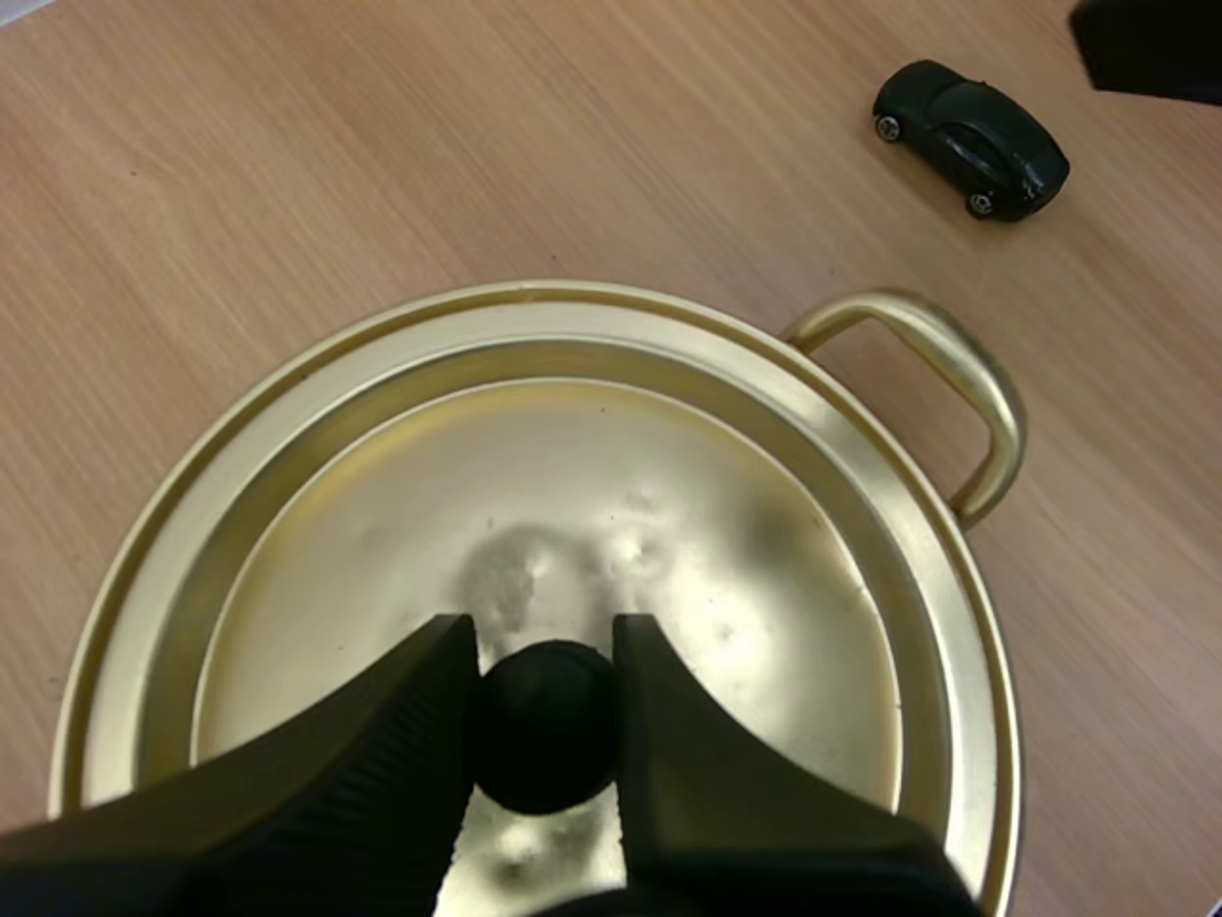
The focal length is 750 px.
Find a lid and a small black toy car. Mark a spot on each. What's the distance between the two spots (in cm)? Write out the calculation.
Lid: at (548, 459), depth ≈ 16.3 cm
Small black toy car: at (969, 128), depth ≈ 23.9 cm
Gap in the image plane ≈ 16.7 cm
Depth gap = 23.9 − 16.3 = 7.6 cm
Distance = √(gap in the image plane² + depth gap²) = √(16.7² + 7.6²) = 18.3 cm
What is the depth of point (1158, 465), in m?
0.235
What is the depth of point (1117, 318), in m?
0.248
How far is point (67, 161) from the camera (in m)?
0.239
